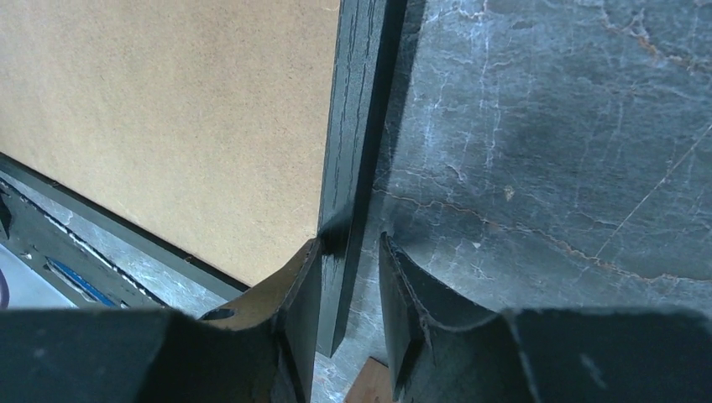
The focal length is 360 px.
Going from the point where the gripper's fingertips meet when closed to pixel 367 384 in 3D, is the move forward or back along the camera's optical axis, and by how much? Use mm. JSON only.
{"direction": "forward", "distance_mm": 31}

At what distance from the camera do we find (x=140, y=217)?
23.4 cm

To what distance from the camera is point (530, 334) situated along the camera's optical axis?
32 millimetres

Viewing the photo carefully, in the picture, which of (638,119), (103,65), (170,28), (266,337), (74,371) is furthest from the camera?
(103,65)

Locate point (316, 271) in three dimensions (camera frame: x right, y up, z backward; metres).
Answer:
(-0.012, -0.023, -0.122)

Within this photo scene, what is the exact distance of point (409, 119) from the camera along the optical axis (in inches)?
4.93

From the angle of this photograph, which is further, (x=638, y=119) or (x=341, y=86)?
(x=341, y=86)

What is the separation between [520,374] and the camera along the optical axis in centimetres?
3.2

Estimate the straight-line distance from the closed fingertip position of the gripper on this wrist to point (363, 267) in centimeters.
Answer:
2.3

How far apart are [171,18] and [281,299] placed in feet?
0.422

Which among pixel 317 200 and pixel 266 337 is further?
pixel 317 200

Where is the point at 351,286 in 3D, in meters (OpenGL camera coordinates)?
(-0.001, -0.040, -0.172)

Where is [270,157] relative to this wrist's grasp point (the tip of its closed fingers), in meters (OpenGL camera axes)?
(-0.034, 0.036, -0.006)

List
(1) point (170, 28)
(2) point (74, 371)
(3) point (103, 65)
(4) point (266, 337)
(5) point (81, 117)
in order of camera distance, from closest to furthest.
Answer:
(2) point (74, 371) → (4) point (266, 337) → (1) point (170, 28) → (3) point (103, 65) → (5) point (81, 117)

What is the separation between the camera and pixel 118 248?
0.920 feet

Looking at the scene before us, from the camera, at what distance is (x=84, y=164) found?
235 millimetres

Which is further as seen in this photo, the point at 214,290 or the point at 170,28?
the point at 214,290

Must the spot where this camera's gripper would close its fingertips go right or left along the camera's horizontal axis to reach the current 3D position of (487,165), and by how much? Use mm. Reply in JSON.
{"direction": "right", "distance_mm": 46}

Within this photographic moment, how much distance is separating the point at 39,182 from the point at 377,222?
0.926 feet

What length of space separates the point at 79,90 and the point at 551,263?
0.802ft

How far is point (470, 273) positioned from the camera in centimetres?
14.1

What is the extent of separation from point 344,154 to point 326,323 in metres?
0.092

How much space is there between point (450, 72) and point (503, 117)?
0.070 feet

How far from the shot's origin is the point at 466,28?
4.13 inches

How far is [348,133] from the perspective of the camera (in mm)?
129

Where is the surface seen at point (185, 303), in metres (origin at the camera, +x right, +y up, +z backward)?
(-0.125, -0.075, -0.267)

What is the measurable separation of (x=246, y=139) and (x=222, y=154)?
0.064 feet
